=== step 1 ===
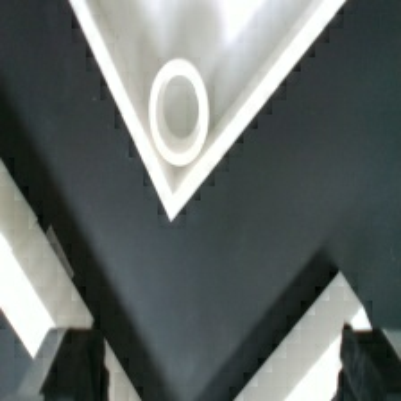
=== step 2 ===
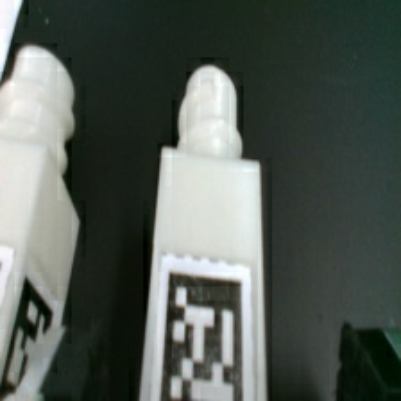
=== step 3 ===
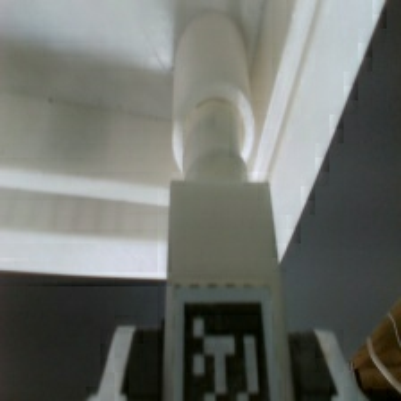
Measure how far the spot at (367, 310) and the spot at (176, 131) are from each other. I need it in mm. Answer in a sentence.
The direct distance between the spot at (367, 310) and the spot at (176, 131) works out to 225 mm.

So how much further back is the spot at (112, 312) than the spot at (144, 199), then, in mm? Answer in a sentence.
From the viewpoint, the spot at (112, 312) is farther than the spot at (144, 199) by approximately 101 mm.

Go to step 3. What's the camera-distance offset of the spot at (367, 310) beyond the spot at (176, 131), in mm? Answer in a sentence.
The depth of the spot at (367, 310) exceeds that of the spot at (176, 131) by 144 mm.

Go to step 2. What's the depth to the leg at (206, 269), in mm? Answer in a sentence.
The depth of the leg at (206, 269) is 74 mm.

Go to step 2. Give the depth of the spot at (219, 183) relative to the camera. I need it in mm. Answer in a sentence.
Measured from the camera, the spot at (219, 183) is 82 mm away.

